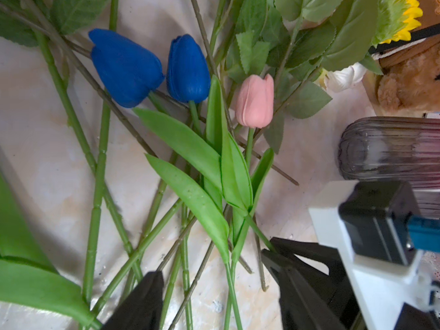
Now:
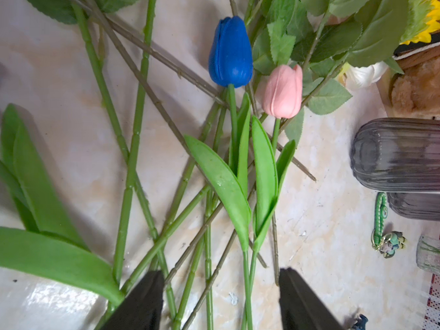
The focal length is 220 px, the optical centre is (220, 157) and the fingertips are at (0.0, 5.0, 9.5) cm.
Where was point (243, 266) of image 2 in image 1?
[226, 274]
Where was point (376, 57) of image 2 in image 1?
[348, 61]
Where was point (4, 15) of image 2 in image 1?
out of view
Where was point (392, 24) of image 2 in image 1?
[363, 27]
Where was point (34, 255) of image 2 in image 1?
out of view
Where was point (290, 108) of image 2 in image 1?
[262, 118]
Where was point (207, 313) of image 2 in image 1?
[187, 324]
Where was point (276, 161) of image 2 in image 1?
[255, 169]
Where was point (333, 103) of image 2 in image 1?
[313, 106]
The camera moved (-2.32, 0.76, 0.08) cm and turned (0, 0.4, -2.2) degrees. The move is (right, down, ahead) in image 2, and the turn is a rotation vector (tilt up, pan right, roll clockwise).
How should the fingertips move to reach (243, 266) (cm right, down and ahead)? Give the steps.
Same point in image 1: (226, 274)
Lens distortion: small
Corrected for the turn = (226, 274) rotated by (0, -0.4, 2.2) degrees = (220, 274)
Disparity in x = 220 - 243 = -23 px
Pixels from centre = 220 - 220 = 0 px
Depth = (focal length · move right - pixels from centre · move ahead) / disparity = (220 · (-2.32) - 0 · 0.08) / (-23) = (-510.4 - 0) / (-23) = -510.4 / (-23) = 22.2 cm
Right of the camera ≈ 2.3 cm
Down from the camera ≈ 10.4 cm
Offset = (right, down, depth) - fingertips = (2.3, 10.4, 22.2) - (0.0, 5.0, 9.5) = (2.3, 5.4, 12.7) cm
Between the fingers? no
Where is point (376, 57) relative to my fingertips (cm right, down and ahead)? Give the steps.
Same point in image 1: (348, 61)
Lens distortion: small
Corrected for the turn = (348, 61) rotated by (0, -0.4, 2.2) degrees = (350, 66)
Disparity in x = 350 - 376 = -26 px
Pixels from centre = 350 - 220 = 130 px
Depth = (focal length · move right - pixels from centre · move ahead) / disparity = (220 · (-2.32) - 130 · 0.08) / (-26) = (-510.4 - 10.4) / (-26) = -520.8 / (-26) = 20.0 cm
Right of the camera ≈ 14.2 cm
Down from the camera ≈ -8.5 cm
Offset = (right, down, depth) - fingertips = (14.2, -8.5, 20.0) - (0.0, 5.0, 9.5) = (14.2, -13.5, 10.5) cm
Between the fingers? no
